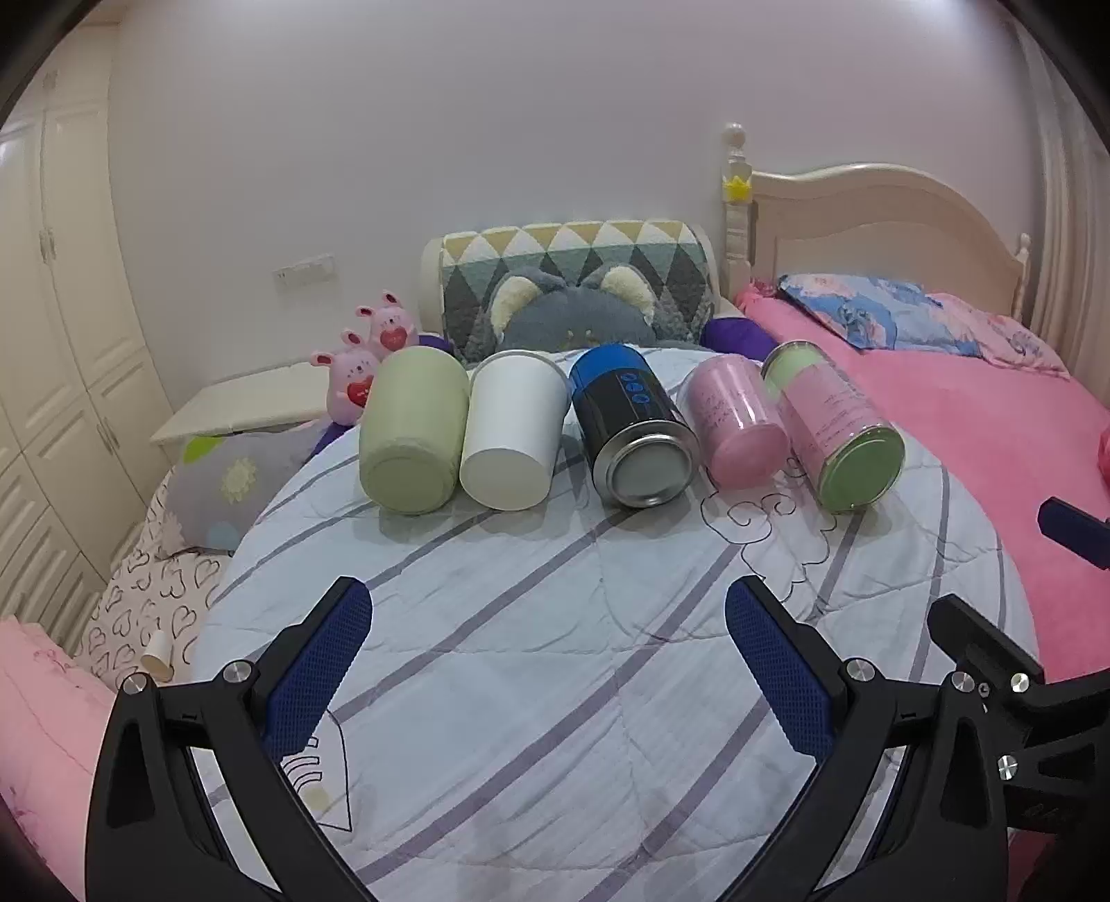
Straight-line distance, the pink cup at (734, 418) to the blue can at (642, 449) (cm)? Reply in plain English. From the pink cup at (734, 418) to the blue can at (642, 449) it is 6cm.
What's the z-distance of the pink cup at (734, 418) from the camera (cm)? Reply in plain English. Seen from the camera, the pink cup at (734, 418) lies at a depth of 23cm.
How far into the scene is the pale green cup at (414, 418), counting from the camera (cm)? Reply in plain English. Seen from the camera, the pale green cup at (414, 418) lies at a depth of 24cm.
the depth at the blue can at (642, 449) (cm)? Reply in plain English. From the lens, the blue can at (642, 449) is about 22cm away.
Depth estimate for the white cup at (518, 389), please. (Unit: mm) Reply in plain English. The white cup at (518, 389) appears at a camera distance of 259mm.
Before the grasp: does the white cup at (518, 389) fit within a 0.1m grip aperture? yes
